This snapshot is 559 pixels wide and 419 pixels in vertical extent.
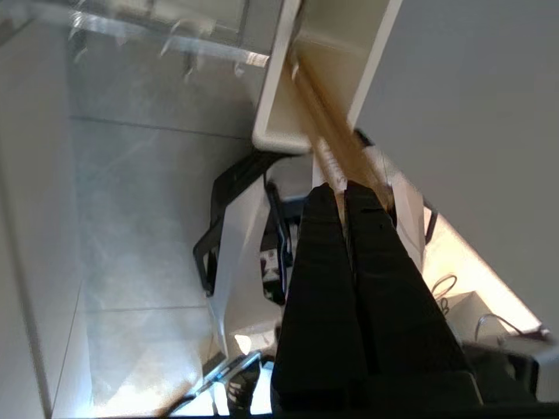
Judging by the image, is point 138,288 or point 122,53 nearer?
point 122,53

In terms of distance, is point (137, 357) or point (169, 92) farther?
point (137, 357)

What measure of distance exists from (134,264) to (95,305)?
19.6cm

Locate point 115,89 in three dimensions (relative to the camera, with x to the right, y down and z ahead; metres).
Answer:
(-0.329, -0.243, 0.799)

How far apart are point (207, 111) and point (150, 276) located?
1.807ft

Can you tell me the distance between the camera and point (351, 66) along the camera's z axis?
28.2 cm

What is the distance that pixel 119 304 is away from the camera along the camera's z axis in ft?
3.920

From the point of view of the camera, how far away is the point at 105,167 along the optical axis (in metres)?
0.911

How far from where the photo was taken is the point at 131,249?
107.2 centimetres

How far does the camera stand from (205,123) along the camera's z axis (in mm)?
889

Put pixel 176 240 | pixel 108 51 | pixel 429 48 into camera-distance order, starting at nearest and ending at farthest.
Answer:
pixel 429 48 < pixel 108 51 < pixel 176 240

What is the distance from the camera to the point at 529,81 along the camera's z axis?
0.757ft

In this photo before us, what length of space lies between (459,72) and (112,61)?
68.3cm

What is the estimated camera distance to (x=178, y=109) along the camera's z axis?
2.812ft

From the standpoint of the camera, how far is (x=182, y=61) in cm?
78.9

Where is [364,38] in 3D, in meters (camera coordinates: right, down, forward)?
(0.061, -0.122, 0.268)

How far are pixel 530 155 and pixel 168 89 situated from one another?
74.3cm
